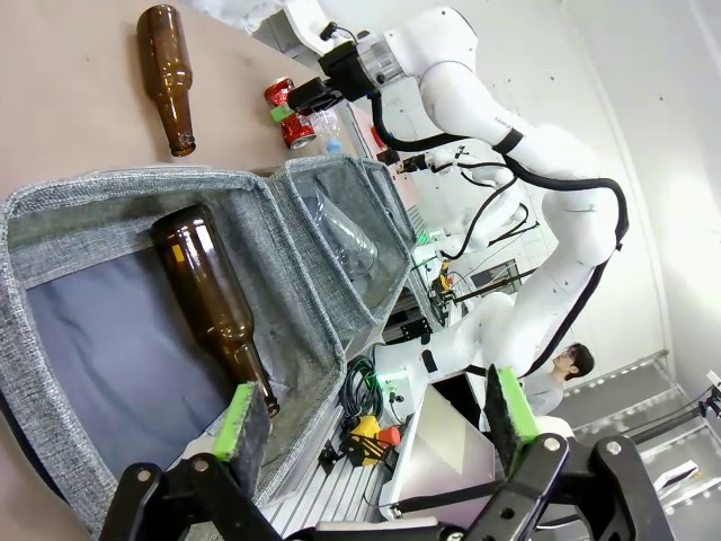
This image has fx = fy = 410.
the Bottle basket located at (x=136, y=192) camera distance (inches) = 9.2
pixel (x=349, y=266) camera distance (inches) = 27.3
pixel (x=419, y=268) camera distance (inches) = 77.0
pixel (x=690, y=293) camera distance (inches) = 92.3
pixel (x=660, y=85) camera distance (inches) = 68.8
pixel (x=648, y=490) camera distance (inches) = 2.6
